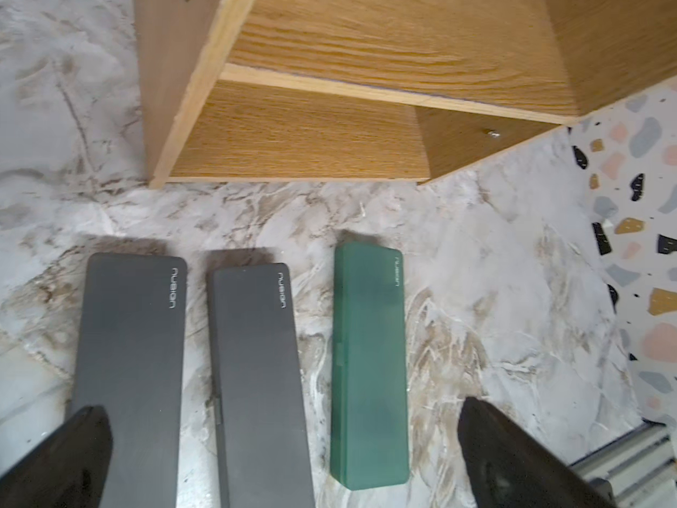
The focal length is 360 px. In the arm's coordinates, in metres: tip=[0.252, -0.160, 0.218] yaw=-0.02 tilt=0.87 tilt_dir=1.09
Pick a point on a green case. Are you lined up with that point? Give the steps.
Green case: pixel (368, 352)
Going straight down, the gripper lands at: (162, 366)
Error right in the image: about 0.179 m
Error up in the image: about 0.004 m
Image right, in the arm's axes = (cos(yaw), sin(yaw)) = (cos(-0.02), sin(-0.02)) = (1.000, -0.020)
Image up, in the arm's axes = (-sin(yaw), cos(yaw)) = (0.020, 1.000)
Move = error right * image right + error up * image up = 0.179 * (1.000, -0.020) + 0.004 * (0.020, 1.000) = (0.179, 0.000) m
New position = tip + move = (0.252, -0.160) + (0.179, 0.000) = (0.431, -0.160) m
Length of the move = sqrt(0.179^2 + 0.000^2) = 0.179 m
Lined up (within 0.02 m)? 0.179 >= 0.02, so no
